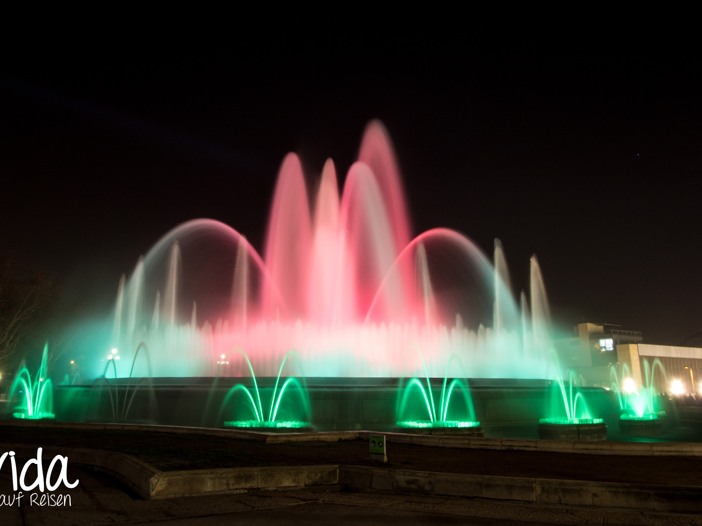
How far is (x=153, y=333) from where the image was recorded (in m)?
36.8

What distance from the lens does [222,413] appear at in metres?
18.6

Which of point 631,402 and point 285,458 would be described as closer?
point 285,458

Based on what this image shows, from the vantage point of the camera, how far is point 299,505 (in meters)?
7.09

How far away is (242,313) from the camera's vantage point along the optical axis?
1303 inches

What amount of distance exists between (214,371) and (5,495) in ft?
95.8

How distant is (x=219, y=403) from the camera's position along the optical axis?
18.7 meters

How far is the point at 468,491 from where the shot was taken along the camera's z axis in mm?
7606

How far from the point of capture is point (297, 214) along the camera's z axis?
32257mm

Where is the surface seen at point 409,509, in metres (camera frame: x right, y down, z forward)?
(0.70, 3.00, 6.94)

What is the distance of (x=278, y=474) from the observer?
8.10 m

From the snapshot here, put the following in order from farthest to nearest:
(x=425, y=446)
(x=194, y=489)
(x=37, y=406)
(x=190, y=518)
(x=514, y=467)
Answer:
(x=37, y=406), (x=425, y=446), (x=514, y=467), (x=194, y=489), (x=190, y=518)

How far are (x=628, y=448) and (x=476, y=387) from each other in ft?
34.0

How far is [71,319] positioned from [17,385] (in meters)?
11.3

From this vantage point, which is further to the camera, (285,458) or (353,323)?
(353,323)

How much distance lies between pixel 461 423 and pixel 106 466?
1168 cm

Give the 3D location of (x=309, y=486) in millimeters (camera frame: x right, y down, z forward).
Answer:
(-605, 3238, 8225)

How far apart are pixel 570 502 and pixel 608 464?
3012 mm

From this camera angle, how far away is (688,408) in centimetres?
3117

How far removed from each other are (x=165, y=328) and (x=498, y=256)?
23.2 metres

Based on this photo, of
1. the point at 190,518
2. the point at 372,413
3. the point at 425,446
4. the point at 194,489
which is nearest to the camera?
the point at 190,518

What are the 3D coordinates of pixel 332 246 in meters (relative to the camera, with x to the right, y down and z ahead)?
(-1.06, -0.89, 31.70)

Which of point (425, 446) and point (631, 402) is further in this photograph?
point (631, 402)
